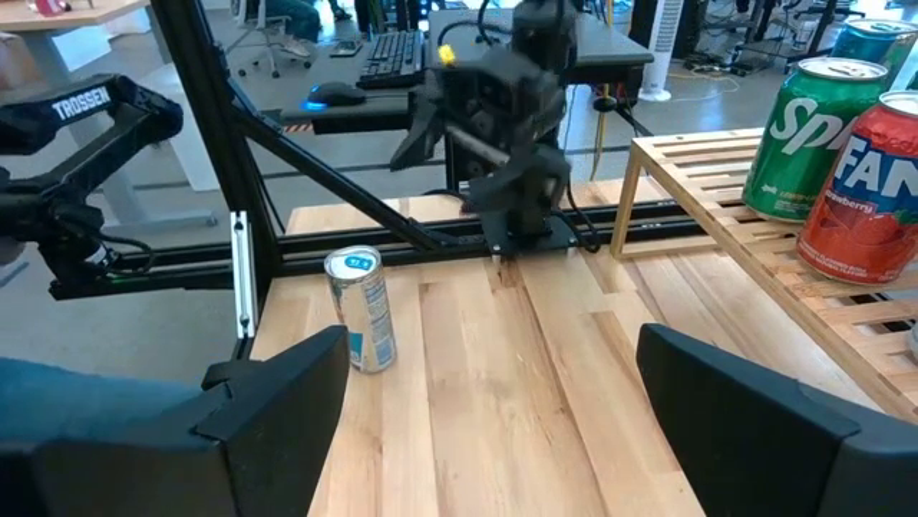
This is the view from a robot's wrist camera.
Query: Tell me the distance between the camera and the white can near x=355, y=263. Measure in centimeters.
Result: 42.9 cm.
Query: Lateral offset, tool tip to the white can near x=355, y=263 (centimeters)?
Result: 10.3 cm left.
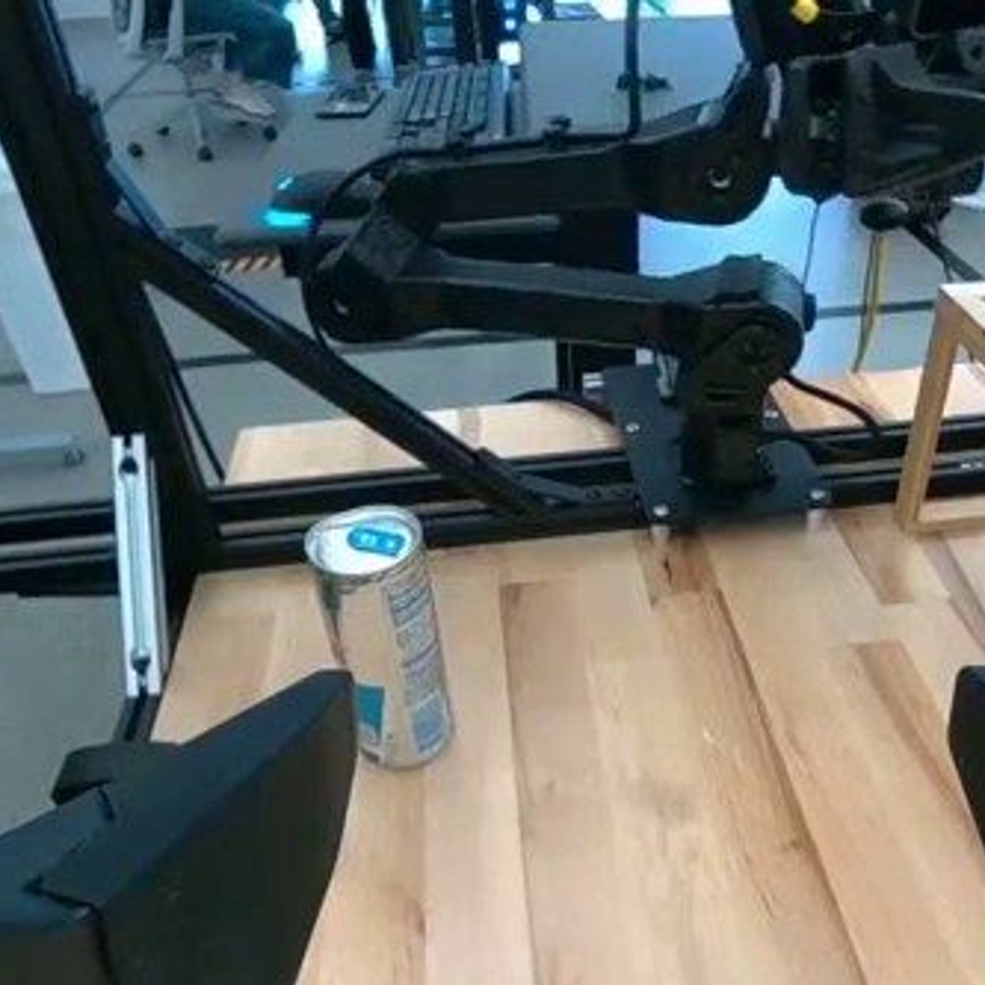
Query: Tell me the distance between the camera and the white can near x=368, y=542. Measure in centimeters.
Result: 42.9 cm.
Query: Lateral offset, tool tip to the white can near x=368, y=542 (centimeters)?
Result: 10.3 cm left.
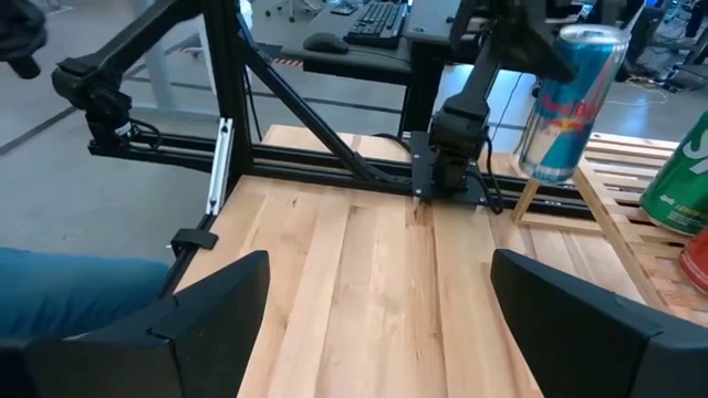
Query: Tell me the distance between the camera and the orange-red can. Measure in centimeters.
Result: 28.9 cm.
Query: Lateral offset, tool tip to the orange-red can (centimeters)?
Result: 26.9 cm right.
